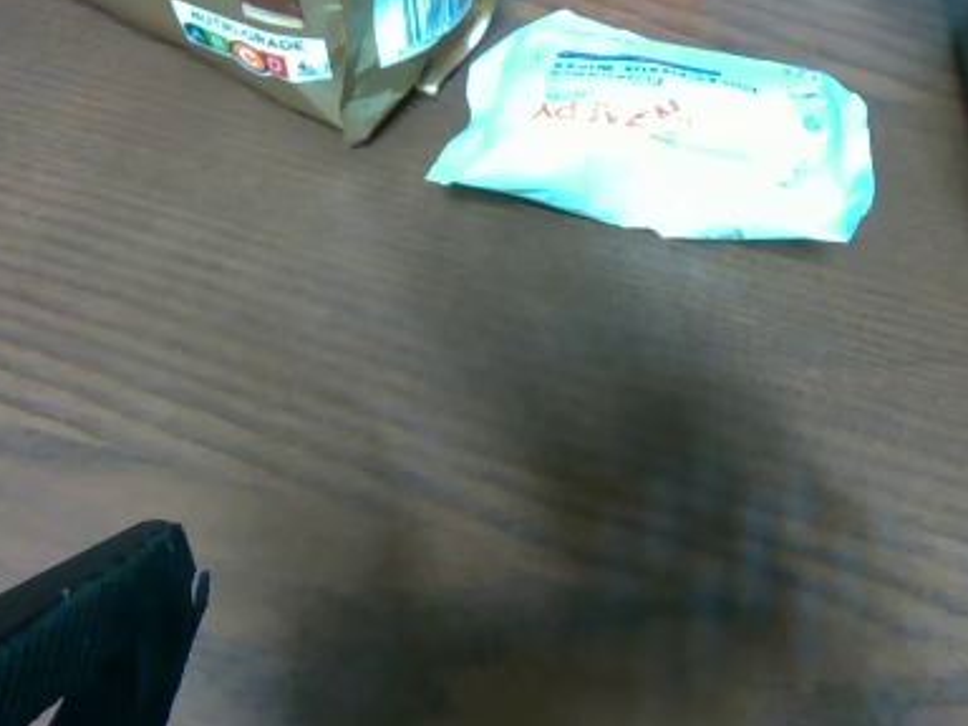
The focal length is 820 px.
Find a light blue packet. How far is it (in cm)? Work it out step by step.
Location: (689, 142)
Edge pixels: (471, 90), (873, 185)
Span in pixels = sqrt((873 - 471)^2 + (185 - 90)^2) = 413 px
Real span: about 12.6 cm
Distance = focal length * real span / span in pixels = 820 * 12.6 / 413 = 25.0 cm
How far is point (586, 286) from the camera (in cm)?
23.7
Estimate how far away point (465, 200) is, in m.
0.250
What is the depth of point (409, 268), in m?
0.234
